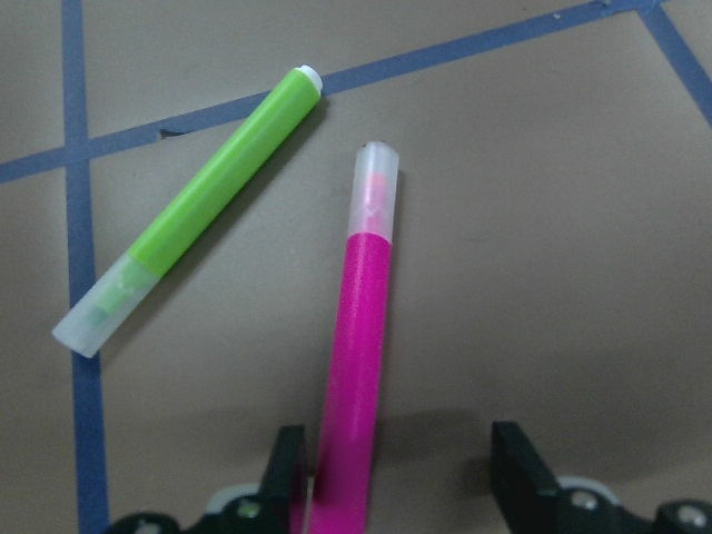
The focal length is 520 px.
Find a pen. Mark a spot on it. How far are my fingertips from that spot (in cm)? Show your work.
Where the fingertips would meet: at (396, 453), depth ≈ 16.0 cm
Pen: at (149, 258), depth ≈ 17.8 cm
Forward = object depth - fingertip depth = 17.8 - 16.0 = 1.8 cm
Right of the fingertips ≈ -8.4 cm
Down from the fingertips ≈ -6.1 cm
Total distance = sqrt(forward^2 + right^2 + down^2) = sqrt(1.8^2 + (-8.4)^2 + (-6.1)^2) = 10.5 cm
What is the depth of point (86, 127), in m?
0.22
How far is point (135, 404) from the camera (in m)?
0.17
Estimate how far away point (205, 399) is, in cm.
17.2
